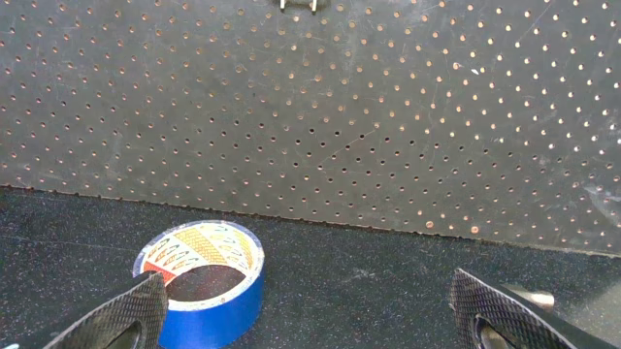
The gripper's remaining advance to be level with the blue tape roll at [202, 281] is 12.6 cm.
The side offset from the fingertips to the blue tape roll at [202, 281] works out to 9.6 cm left.
